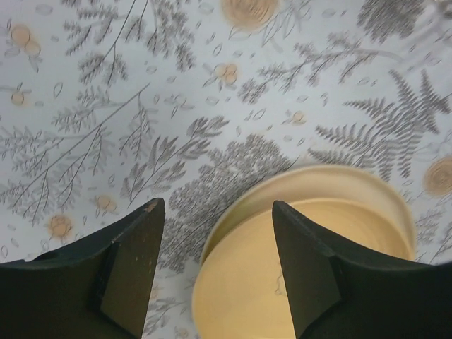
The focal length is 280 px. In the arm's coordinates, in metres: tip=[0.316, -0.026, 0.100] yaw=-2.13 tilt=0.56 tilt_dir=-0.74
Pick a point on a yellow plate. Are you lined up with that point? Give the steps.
Yellow plate: pixel (241, 303)
Going straight down, the gripper lands at: (207, 161)
Error right in the image ≈ 0.030 m
Error up in the image ≈ -0.140 m
Image right, in the arm's axes = (cos(yaw), sin(yaw)) = (cos(-2.13), sin(-2.13)) = (-0.531, -0.848)
Image up, in the arm's axes = (-sin(yaw), cos(yaw)) = (0.848, -0.531)
Move = error right · image right + error up · image up = 0.030 · (-0.531, -0.848) + (-0.140) · (0.848, -0.531) = (-0.135, 0.049) m
Goal = tip + move = (0.316, -0.026) + (-0.135, 0.049) = (0.181, 0.023) m
Length of the move = √((-0.135)² + 0.049²) = 0.144 m
Lined up (within 0.02 m)? 0.144 ≥ 0.02, so no
